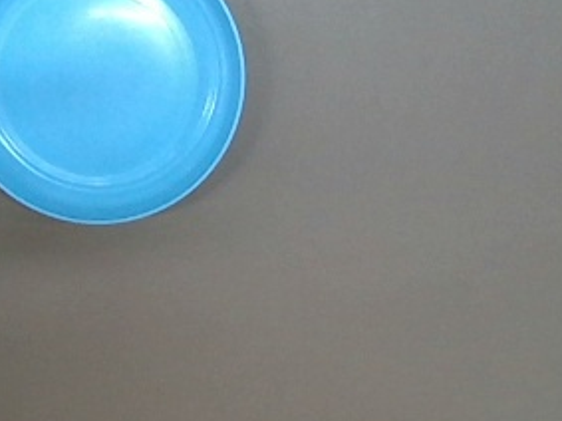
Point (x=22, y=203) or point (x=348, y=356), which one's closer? point (x=22, y=203)
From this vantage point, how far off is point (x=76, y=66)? 20.0 inches
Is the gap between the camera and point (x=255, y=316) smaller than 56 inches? yes
